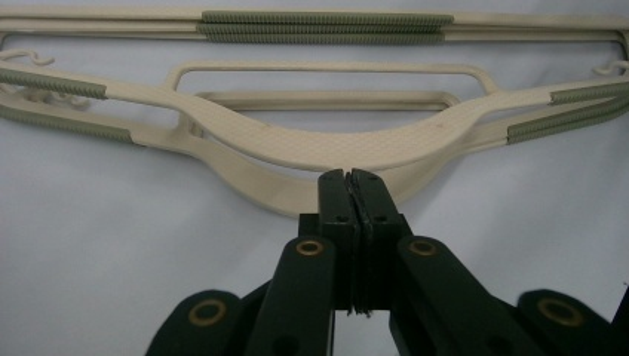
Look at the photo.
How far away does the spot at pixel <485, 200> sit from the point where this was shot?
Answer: 6.8 inches
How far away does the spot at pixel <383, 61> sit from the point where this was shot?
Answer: 7.9 inches
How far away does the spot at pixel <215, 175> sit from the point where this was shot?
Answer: 6.7 inches
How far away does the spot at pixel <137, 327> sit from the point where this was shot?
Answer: 5.7 inches
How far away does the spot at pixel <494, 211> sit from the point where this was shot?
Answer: 6.7 inches
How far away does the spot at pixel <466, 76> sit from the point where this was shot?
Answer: 7.9 inches
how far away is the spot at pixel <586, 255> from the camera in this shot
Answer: 6.4 inches
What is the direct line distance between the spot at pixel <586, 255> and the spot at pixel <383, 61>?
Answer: 6.0 inches
